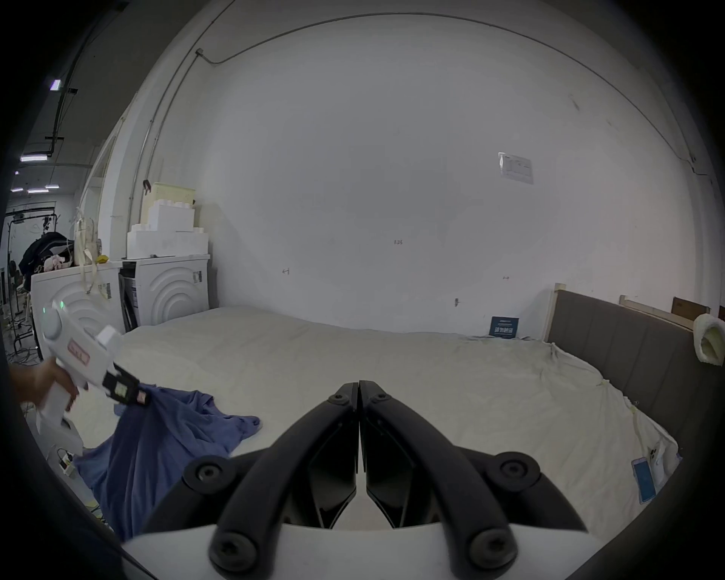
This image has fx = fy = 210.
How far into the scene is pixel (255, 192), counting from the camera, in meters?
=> 1.211 m.
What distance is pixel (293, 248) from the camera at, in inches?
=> 47.6 in.
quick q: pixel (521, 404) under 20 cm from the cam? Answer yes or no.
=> No.
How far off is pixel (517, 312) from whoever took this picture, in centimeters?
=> 100.6 cm.
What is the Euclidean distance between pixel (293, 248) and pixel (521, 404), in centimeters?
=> 128.5 cm.
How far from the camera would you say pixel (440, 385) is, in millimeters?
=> 594 mm.
